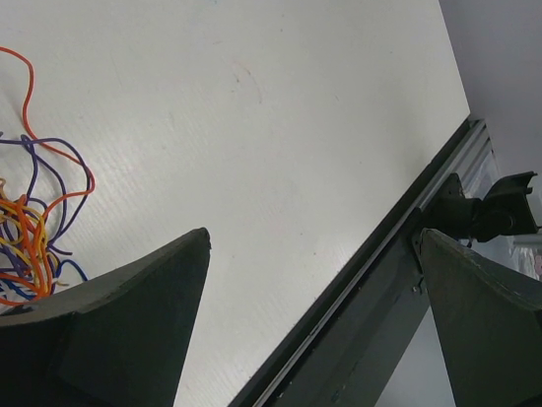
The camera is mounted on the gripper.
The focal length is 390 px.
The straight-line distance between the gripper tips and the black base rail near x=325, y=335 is 0.294 metres.
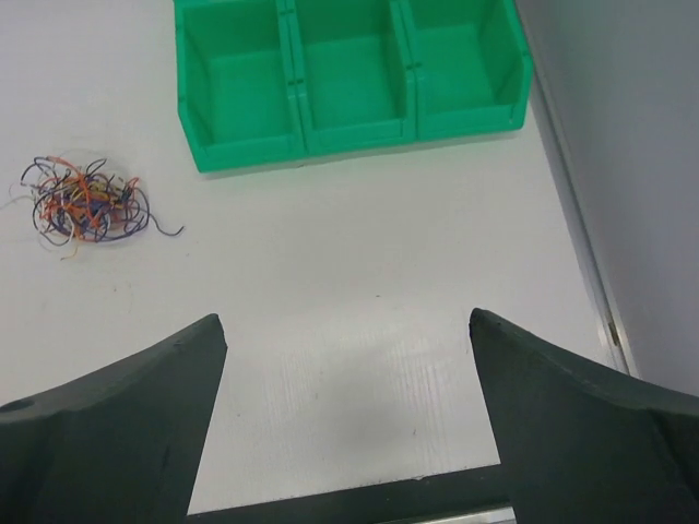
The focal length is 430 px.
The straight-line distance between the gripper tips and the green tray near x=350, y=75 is 0.437 metres.
